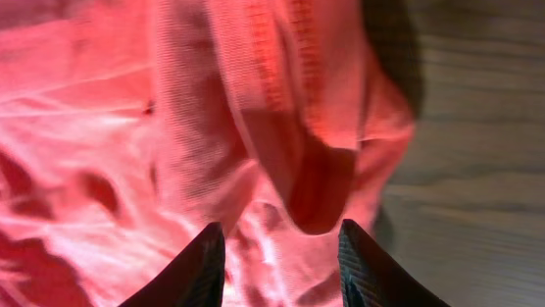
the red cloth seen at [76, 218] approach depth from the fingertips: 3.8 inches
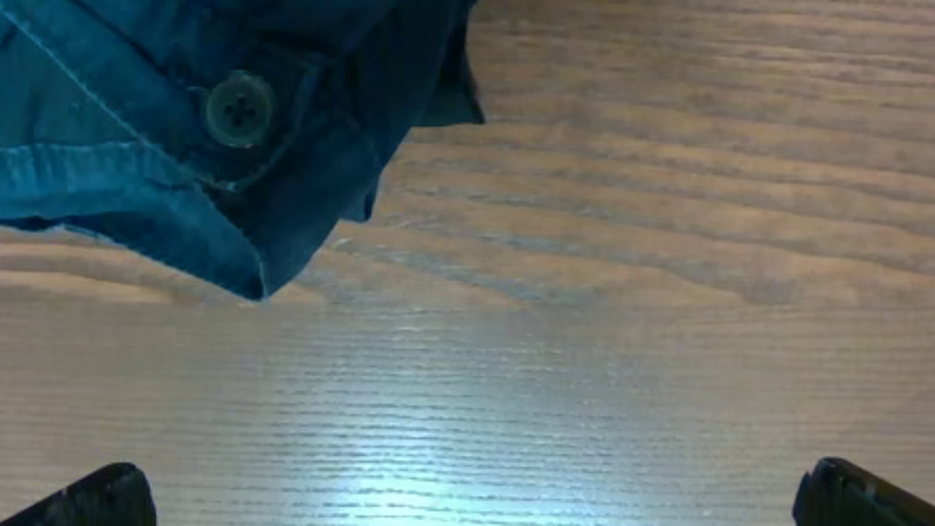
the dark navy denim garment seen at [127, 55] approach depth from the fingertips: 3.1 inches
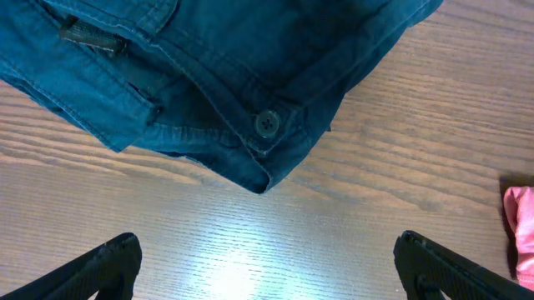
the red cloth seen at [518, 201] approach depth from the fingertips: 5.8 inches
